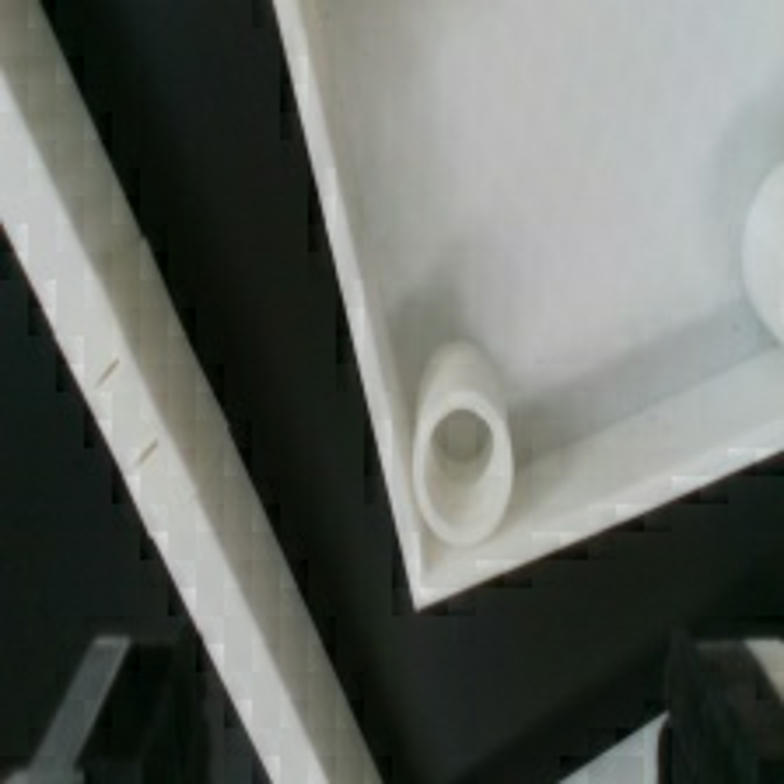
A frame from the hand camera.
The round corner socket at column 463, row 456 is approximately 3.0 centimetres in width.
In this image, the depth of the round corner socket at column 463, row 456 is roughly 20.2 centimetres.
